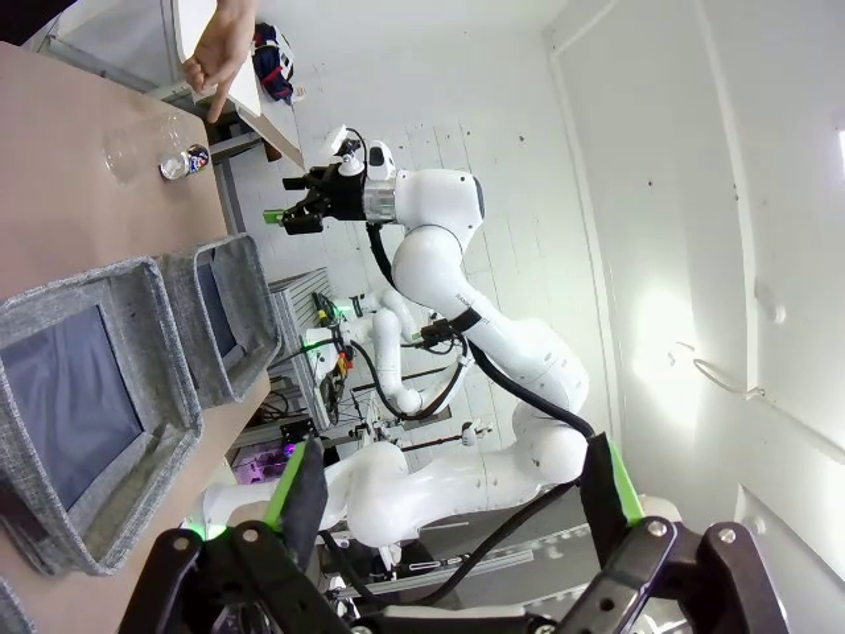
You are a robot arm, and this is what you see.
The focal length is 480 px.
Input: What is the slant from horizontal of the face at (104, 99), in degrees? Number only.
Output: 0
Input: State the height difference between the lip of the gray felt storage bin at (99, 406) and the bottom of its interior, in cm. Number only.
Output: 8.1
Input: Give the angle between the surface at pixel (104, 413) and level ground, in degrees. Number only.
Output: 3
